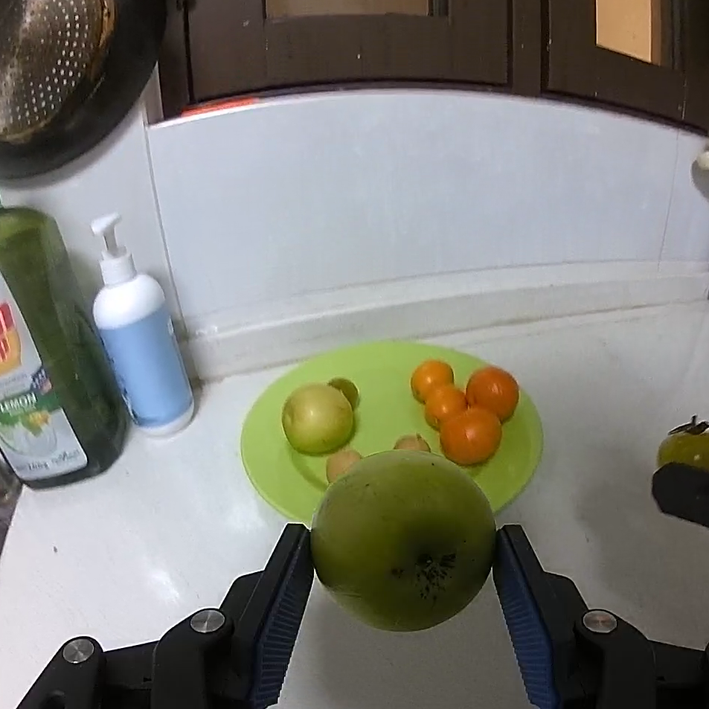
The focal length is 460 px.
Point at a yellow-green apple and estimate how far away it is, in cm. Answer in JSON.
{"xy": [317, 417], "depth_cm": 30.7}
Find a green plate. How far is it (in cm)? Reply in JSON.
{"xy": [267, 434], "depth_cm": 33.0}
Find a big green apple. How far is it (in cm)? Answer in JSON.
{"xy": [405, 542], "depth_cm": 10.1}
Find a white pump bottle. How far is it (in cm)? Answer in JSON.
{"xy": [144, 352], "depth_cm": 30.4}
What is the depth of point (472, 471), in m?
0.310
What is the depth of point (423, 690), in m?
0.200
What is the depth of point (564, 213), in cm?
45.2
